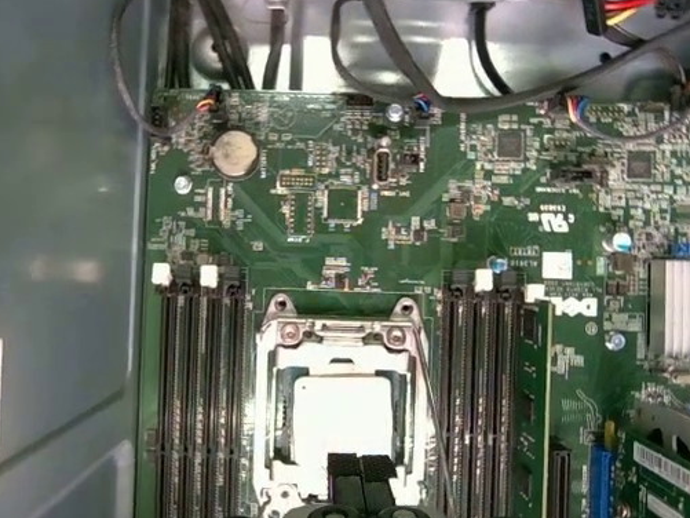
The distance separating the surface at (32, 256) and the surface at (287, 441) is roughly 136 mm.
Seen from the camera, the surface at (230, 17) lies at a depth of 262 mm.
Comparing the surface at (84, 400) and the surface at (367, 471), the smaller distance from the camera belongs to the surface at (367, 471).
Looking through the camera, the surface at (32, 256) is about 155 mm away.
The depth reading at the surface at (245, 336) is 243 mm.
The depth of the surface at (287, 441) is 241 mm.
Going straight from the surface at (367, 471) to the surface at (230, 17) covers 222 mm.
